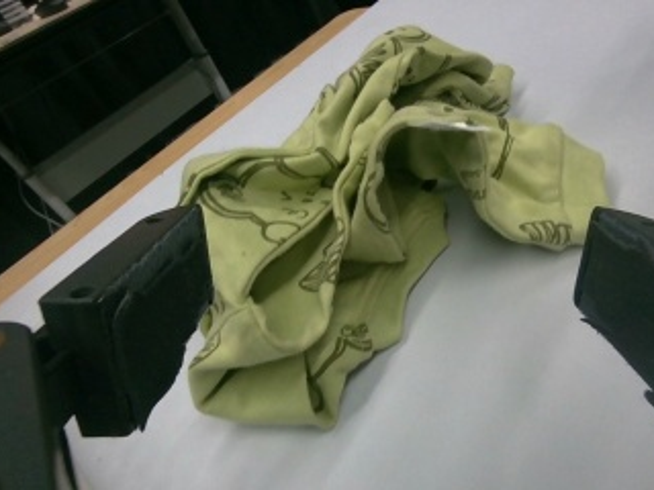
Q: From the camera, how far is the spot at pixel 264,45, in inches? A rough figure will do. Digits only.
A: 91
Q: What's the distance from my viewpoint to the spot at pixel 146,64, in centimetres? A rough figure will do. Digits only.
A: 178
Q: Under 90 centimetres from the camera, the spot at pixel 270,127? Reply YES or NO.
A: YES.
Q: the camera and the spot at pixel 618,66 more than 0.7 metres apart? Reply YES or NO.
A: NO.
